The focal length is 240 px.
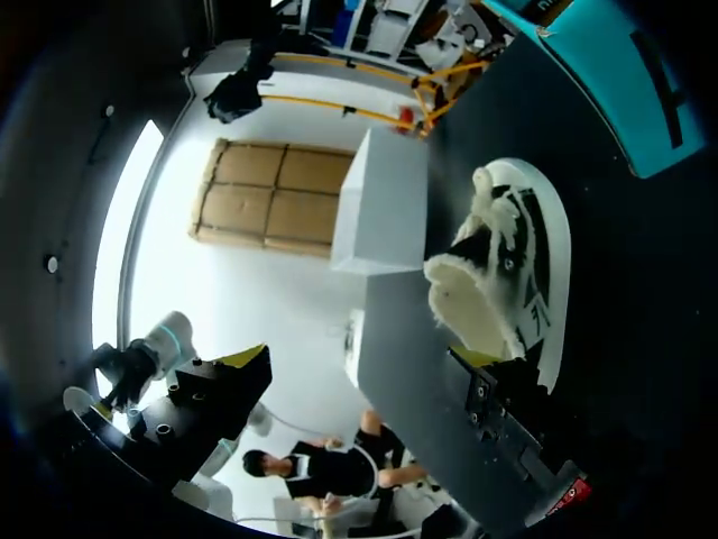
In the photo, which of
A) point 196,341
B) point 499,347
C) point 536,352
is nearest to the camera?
point 536,352

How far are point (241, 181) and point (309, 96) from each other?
1.10 metres

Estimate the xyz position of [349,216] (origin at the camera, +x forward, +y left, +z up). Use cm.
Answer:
(73.6, 3.0, 15.7)

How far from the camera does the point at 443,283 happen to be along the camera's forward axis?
204mm

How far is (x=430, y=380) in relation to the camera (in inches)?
13.86

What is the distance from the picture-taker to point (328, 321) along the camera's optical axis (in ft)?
5.26

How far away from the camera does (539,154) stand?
188 millimetres

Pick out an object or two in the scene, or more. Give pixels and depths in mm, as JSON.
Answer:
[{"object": "shoe", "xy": [505, 275], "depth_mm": 144}]

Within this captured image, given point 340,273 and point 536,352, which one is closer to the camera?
point 536,352

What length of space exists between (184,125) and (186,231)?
122.2 centimetres

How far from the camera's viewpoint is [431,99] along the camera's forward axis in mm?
1765

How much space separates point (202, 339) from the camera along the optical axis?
4.572 ft

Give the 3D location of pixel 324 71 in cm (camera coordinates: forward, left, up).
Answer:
(155.1, 30.0, 170.3)

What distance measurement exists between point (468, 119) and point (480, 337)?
1.172 feet

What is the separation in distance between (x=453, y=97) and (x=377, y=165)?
176.9 centimetres

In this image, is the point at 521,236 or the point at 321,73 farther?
the point at 321,73

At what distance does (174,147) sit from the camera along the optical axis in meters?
1.48

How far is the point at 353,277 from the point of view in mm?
1662
